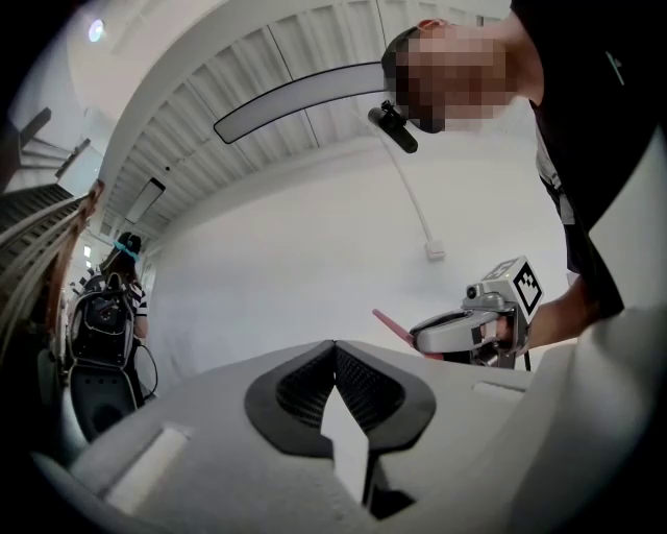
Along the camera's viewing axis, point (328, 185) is 44.2 inches out.
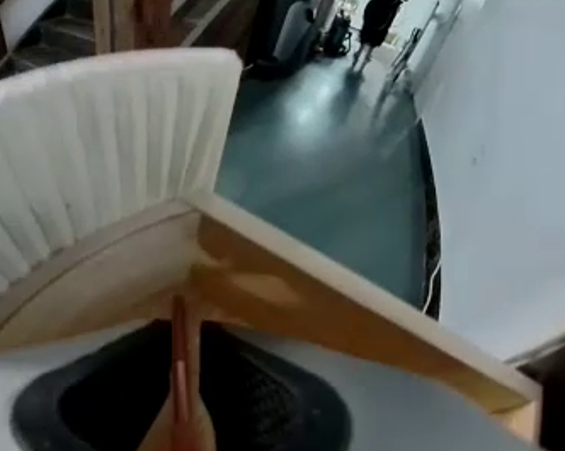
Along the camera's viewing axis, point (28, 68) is 33.7 inches out.
